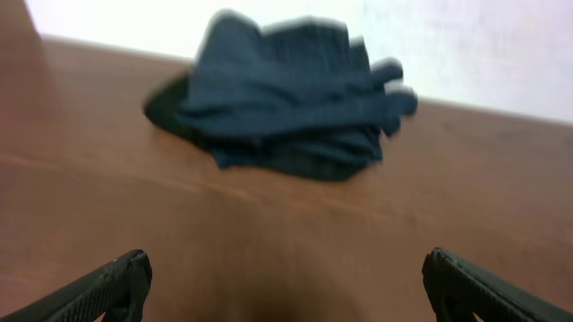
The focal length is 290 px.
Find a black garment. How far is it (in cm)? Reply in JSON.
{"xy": [283, 105], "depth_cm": 29.8}
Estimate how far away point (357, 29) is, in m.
0.531
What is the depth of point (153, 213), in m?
0.286
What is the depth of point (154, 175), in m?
0.326
